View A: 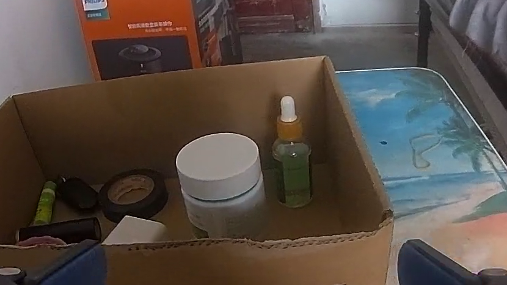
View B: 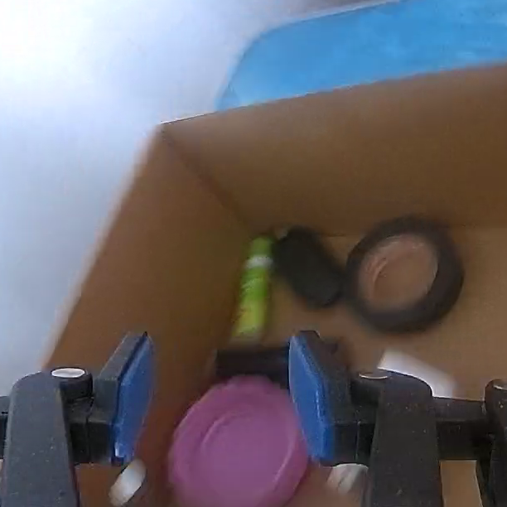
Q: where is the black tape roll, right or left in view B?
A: Right
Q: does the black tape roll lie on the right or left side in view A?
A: Left
